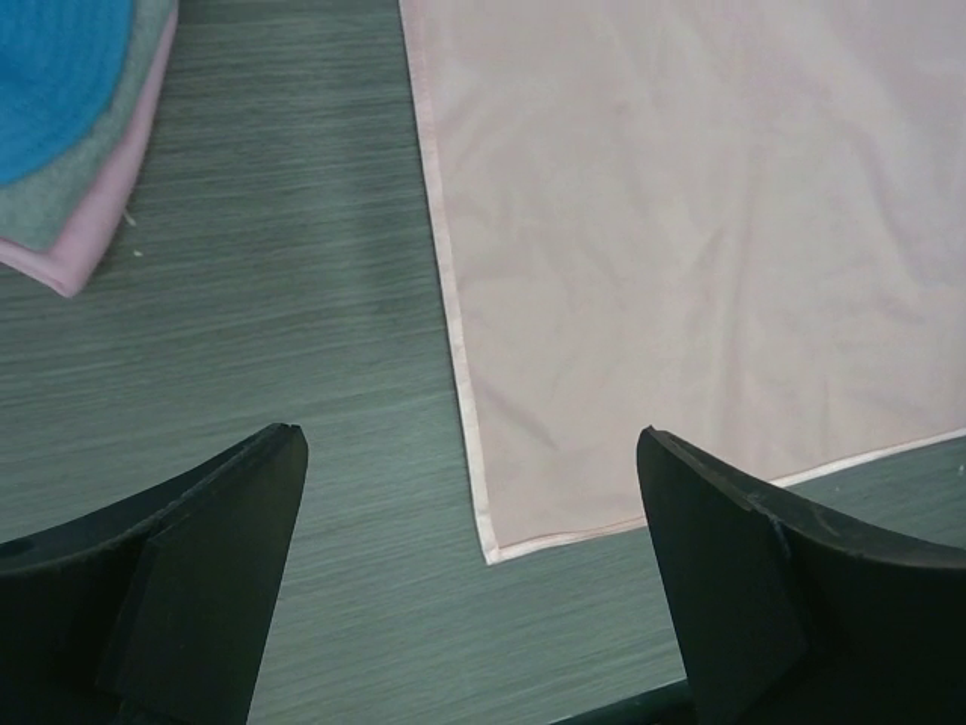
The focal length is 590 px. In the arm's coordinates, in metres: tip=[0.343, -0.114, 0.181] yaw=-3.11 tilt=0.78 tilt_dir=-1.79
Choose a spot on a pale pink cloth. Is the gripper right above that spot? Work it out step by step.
Pale pink cloth: pixel (65, 268)
Spot straight below the gripper: (396, 362)
Offset right in the image ≈ -0.139 m
Offset up in the image ≈ 0.046 m
Image right, in the arm's axes = (cos(yaw), sin(yaw)) = (cos(-3.11), sin(-3.11)) = (-1.000, -0.032)
Image up, in the arm's axes = (-sin(yaw), cos(yaw)) = (0.032, -1.000)
Move = offset right × image right + offset up × image up = -0.139 × (-1.000, -0.032) + 0.046 × (0.032, -1.000) = (0.140, -0.042) m
New position = tip + move = (0.343, -0.114) + (0.140, -0.042) = (0.483, -0.156) m
Distance to move = √(0.140² + (-0.042)²) = 0.146 m
Lined up (within 0.02 m)? 0.146 ≥ 0.02, so no
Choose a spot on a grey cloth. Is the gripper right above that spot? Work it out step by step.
Grey cloth: pixel (38, 203)
Spot straight below the gripper: (396, 362)
Offset right in the image ≈ -0.142 m
Offset up in the image ≈ 0.072 m
Image right, in the arm's axes = (cos(yaw), sin(yaw)) = (cos(-3.11), sin(-3.11)) = (-1.000, -0.032)
Image up, in the arm's axes = (-sin(yaw), cos(yaw)) = (0.032, -1.000)
Move = offset right × image right + offset up × image up = -0.142 × (-1.000, -0.032) + 0.072 × (0.032, -1.000) = (0.144, -0.067) m
New position = tip + move = (0.343, -0.114) + (0.144, -0.067) = (0.487, -0.181) m
Distance to move = √(0.144² + (-0.067)²) = 0.159 m
Lined up (within 0.02 m)? 0.159 ≥ 0.02, so no
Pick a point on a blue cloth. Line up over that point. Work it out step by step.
Blue cloth: pixel (62, 46)
Spot straight below the gripper: (396, 362)
Offset right in the image ≈ -0.127 m
Offset up in the image ≈ 0.128 m
Image right, in the arm's axes = (cos(yaw), sin(yaw)) = (cos(-3.11), sin(-3.11)) = (-1.000, -0.032)
Image up, in the arm's axes = (-sin(yaw), cos(yaw)) = (0.032, -1.000)
Move = offset right × image right + offset up × image up = -0.127 × (-1.000, -0.032) + 0.128 × (0.032, -1.000) = (0.131, -0.124) m
New position = tip + move = (0.343, -0.114) + (0.131, -0.124) = (0.474, -0.238) m
Distance to move = √(0.131² + (-0.124)²) = 0.180 m
Lined up before the move (within 0.02 m)? 0.180 ≥ 0.02, so no
